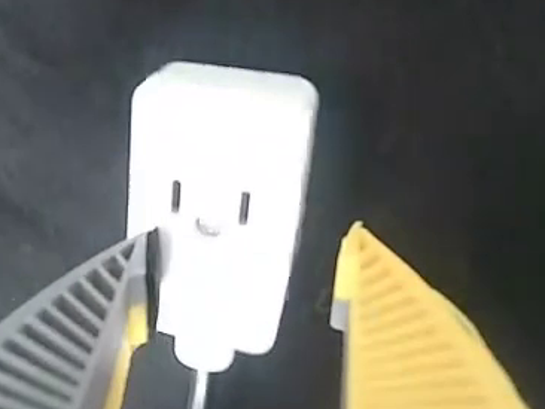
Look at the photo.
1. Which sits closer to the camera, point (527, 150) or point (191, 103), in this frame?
point (191, 103)
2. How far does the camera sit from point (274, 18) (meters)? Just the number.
0.126
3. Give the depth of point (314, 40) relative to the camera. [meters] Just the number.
0.128
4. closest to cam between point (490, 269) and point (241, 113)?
point (241, 113)
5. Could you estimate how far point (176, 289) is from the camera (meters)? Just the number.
0.124
